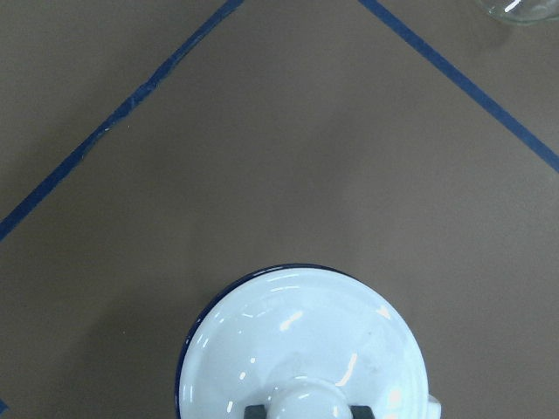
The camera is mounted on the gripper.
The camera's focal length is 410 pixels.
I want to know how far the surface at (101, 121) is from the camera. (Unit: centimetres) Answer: 29.4 cm
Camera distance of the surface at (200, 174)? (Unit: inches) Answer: 11.4 in
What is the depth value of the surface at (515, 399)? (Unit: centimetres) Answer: 27.7 cm
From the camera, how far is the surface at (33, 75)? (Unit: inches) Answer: 11.7 in
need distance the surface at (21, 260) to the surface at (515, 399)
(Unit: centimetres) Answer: 35.4 cm
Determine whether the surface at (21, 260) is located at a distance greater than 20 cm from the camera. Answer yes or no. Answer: Yes
